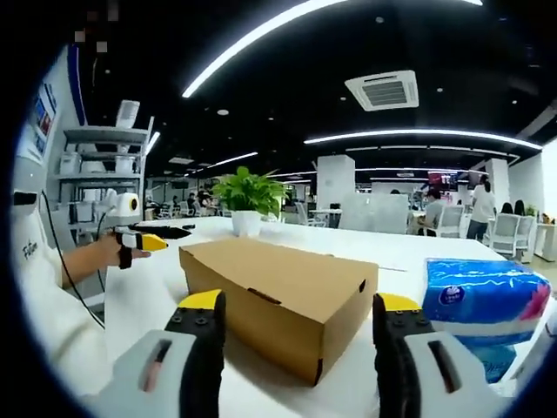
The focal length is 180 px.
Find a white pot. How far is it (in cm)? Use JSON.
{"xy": [246, 221], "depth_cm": 84.5}
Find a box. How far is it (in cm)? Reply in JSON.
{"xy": [298, 305], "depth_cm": 13.4}
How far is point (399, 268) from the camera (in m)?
0.427
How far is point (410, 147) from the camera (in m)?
4.121
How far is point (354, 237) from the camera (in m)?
0.895
